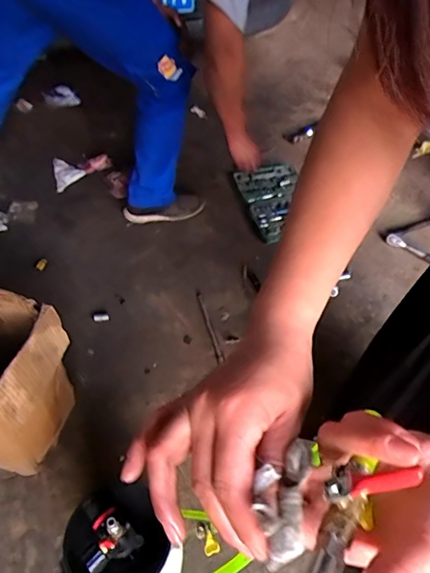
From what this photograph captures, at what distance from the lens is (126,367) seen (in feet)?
3.906

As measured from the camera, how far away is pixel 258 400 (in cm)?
26.5

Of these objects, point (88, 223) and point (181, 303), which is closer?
point (181, 303)

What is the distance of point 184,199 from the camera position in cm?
156.3

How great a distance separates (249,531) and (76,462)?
89.6 cm

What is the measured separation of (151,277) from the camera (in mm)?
1380

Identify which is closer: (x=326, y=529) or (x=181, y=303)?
(x=326, y=529)

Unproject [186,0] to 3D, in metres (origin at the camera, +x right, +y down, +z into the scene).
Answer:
(-0.105, -1.058, 1.651)

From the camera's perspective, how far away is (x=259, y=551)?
250 millimetres

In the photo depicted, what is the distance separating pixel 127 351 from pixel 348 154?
98.1 centimetres

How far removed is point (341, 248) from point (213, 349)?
91.2 centimetres

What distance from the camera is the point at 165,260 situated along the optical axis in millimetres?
1419

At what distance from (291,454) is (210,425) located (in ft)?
0.174

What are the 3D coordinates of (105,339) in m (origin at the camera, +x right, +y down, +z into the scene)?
(-0.303, 0.147, 1.236)

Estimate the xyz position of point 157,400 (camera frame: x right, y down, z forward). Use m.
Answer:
(-0.138, 0.275, 1.073)

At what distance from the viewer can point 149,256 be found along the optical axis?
1416mm

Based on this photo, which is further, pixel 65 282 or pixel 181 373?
pixel 65 282

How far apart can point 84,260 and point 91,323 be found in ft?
0.938

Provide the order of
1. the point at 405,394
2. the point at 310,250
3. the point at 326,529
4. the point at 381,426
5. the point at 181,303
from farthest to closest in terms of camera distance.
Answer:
1. the point at 181,303
2. the point at 405,394
3. the point at 310,250
4. the point at 381,426
5. the point at 326,529

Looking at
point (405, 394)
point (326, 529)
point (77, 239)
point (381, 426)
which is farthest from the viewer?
point (77, 239)

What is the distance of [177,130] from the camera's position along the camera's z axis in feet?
4.567

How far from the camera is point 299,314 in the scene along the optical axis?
31.6cm

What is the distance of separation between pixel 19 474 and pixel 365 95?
1.007m
